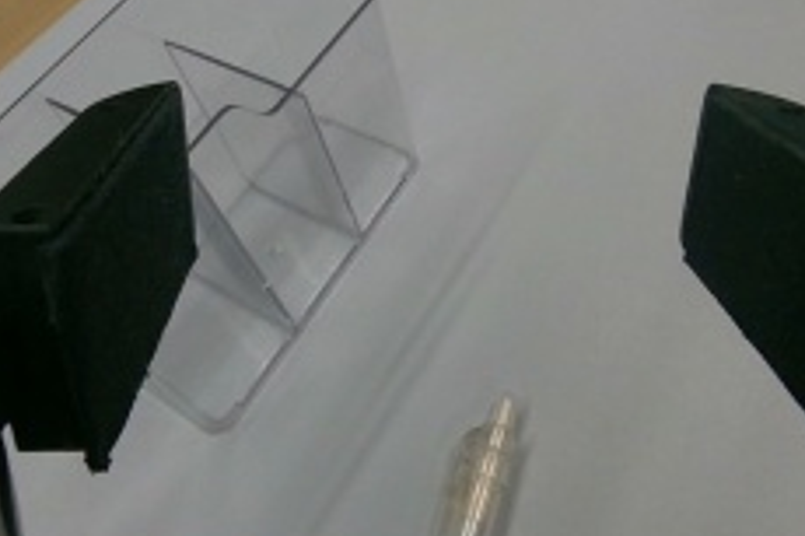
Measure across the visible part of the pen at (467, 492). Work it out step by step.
Physical size: about 1.7 cm
Endpoints: (446, 487), (503, 503)
Size in pixels = sqrt((503 - 446)^2 + (503 - 487)^2) = 59 px
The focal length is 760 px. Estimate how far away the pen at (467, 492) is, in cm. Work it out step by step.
Distance = focal length * physical size / size in pixels = 760 * 1.7 / 59 = 21.9 cm
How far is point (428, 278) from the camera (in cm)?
26.8
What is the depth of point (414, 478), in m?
0.23
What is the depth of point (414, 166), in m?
0.30
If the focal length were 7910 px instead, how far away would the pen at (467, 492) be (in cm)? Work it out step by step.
Distance = focal length * physical size / size in pixels = 7910 * 1.7 / 59 = 227.9 cm
